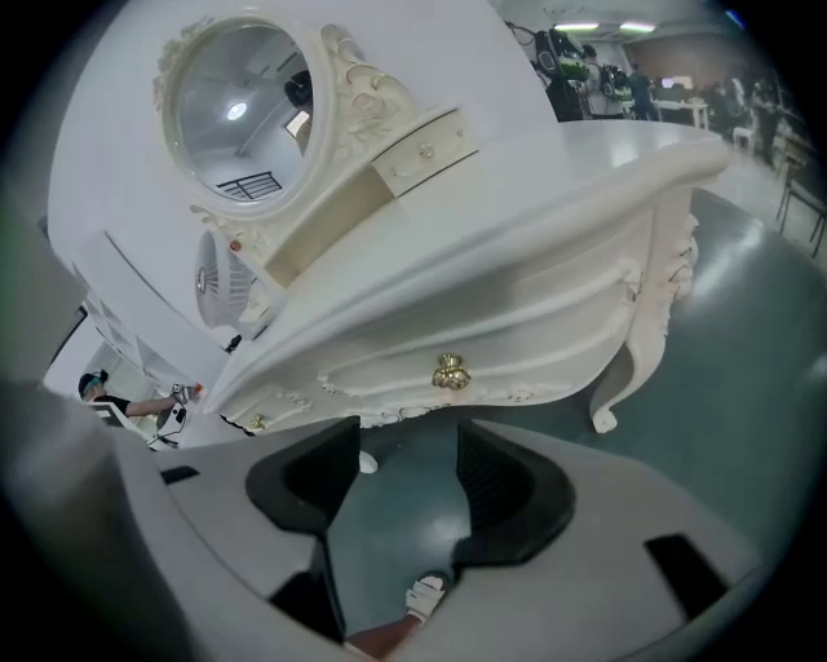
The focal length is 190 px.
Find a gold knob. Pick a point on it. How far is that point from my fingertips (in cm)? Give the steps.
Where the fingertips would meet: at (400, 421), depth ≈ 10.7 cm
Gold knob: at (449, 375), depth ≈ 14.8 cm
Ahead = object depth − fingertip depth = 14.8 − 10.7 = 4.1 cm
Right of the fingertips ≈ 3.5 cm
Down from the fingertips ≈ -1.7 cm
Distance = √(ahead² + right² + down²) = √(4.1² + 3.5² + (-1.7)²) = 5.7 cm
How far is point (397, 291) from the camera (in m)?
0.097
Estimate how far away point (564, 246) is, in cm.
6.9
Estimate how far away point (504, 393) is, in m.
0.199
